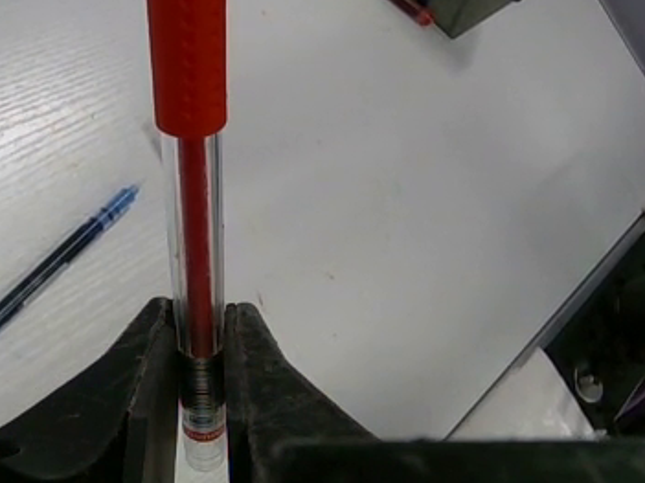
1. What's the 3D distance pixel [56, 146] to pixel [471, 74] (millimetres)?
341
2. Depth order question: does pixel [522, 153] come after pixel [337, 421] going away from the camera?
Yes
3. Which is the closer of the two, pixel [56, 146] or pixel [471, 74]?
pixel [56, 146]
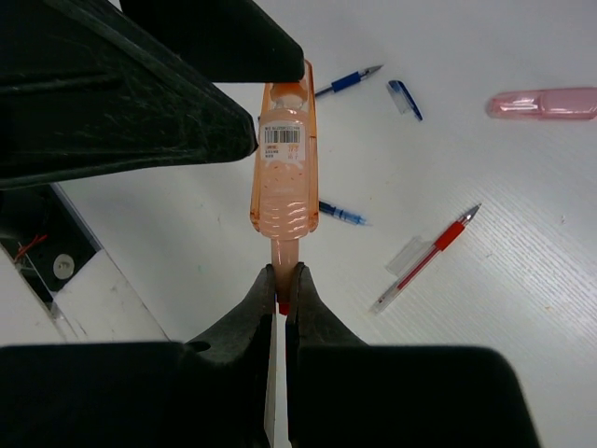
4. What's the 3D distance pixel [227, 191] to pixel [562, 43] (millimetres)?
344
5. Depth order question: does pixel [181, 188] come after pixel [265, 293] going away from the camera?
Yes
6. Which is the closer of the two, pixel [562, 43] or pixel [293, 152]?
pixel [293, 152]
